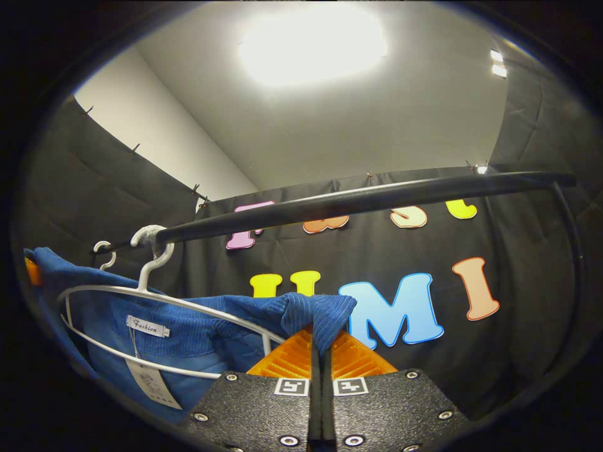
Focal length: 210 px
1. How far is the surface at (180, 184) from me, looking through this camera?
Estimated at 1201 mm.
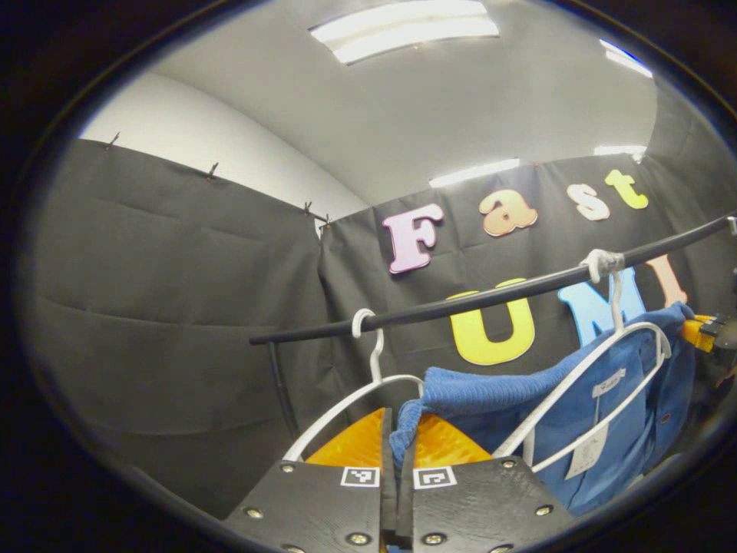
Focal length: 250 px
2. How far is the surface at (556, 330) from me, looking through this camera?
Estimated at 625 mm.
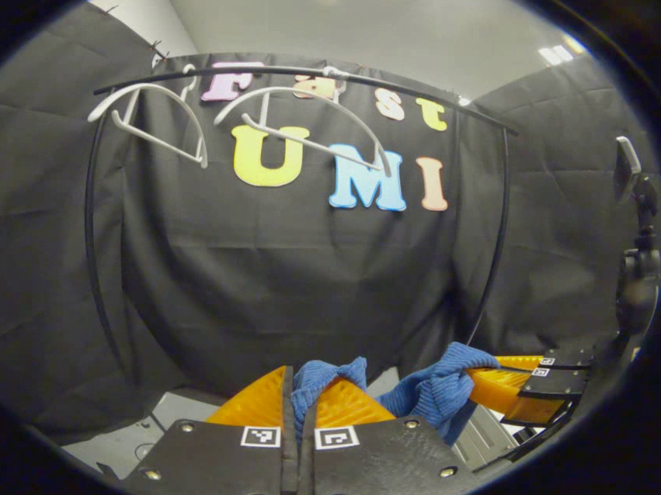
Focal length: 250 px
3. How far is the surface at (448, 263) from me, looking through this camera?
Estimated at 1183 mm.
